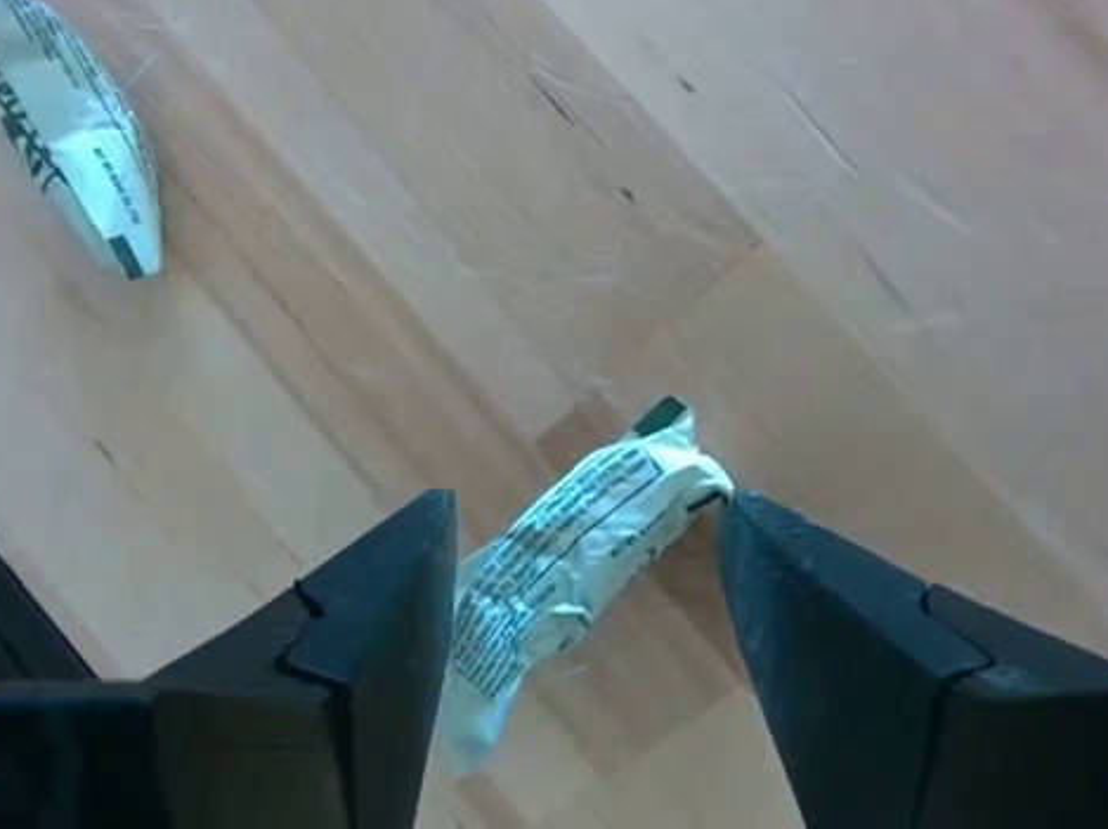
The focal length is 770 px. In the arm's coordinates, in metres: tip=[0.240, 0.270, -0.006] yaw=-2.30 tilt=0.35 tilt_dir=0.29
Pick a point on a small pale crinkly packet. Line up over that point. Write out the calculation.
Small pale crinkly packet: at (539, 582)
Going straight down, the gripper lands at: (605, 529)
Offset right in the image ≈ -0.007 m
Offset up in the image ≈ -0.005 m
Image right, in the arm's axes = (cos(yaw), sin(yaw)) = (cos(-2.30), sin(-2.30)) = (-0.666, -0.746)
Image up, in the arm's axes = (-sin(yaw), cos(yaw)) = (0.746, -0.666)
Move = offset right * image right + offset up * image up = -0.007 * (-0.666, -0.746) + (-0.005) * (0.746, -0.666) = (0.001, 0.009) m
Goal = tip + move = (0.240, 0.270) + (0.001, 0.009) = (0.241, 0.279) m
Distance to move = sqrt(0.001^2 + 0.009^2) = 0.009 m
Lined up before the move (within 0.02 m)? 0.009 < 0.02, so yes
